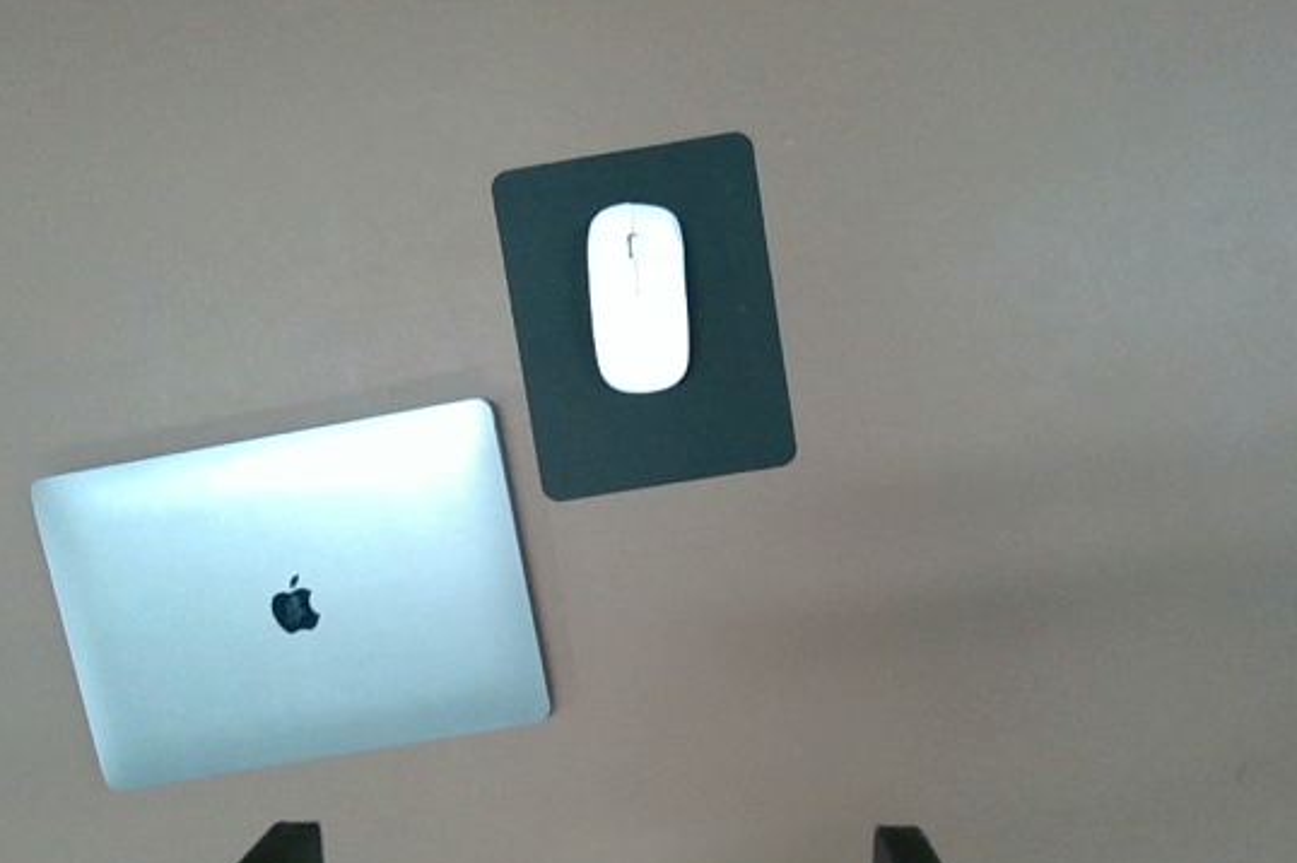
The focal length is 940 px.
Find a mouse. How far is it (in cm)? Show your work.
Location: (642, 297)
Edge pixels: (632, 202), (644, 392)
Span in pixels = √((644 − 632)² + (392 − 202)²) = 190 px
Physical span ≈ 11.2 cm
Depth = focal length × physical span / span in pixels = 940 × 11.2 / 190 = 55.4 cm
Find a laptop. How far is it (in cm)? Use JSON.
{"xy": [292, 591], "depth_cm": 59.9}
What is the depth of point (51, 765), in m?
0.618
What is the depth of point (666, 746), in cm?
61.6
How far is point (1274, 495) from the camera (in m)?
0.597
